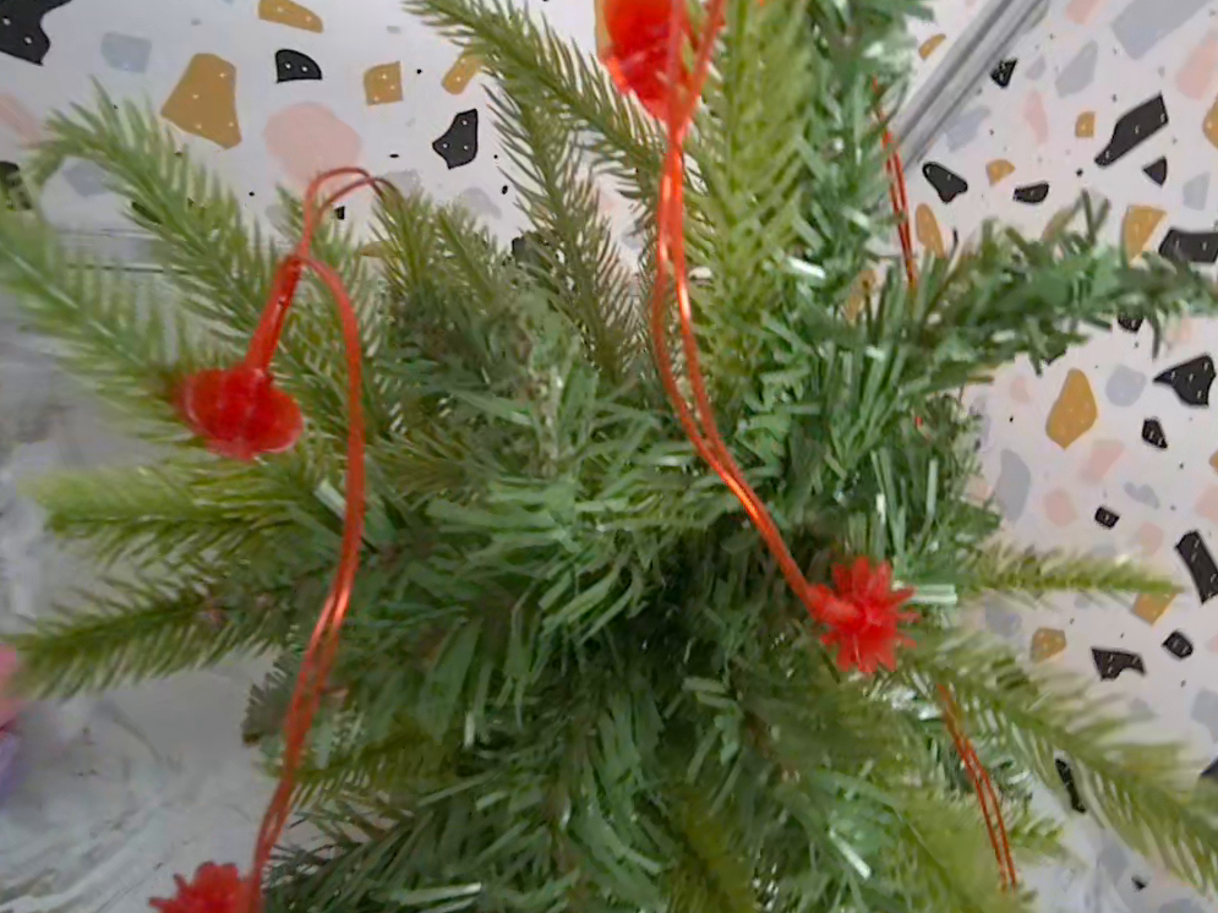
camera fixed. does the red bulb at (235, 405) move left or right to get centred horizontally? right
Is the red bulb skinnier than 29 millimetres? yes
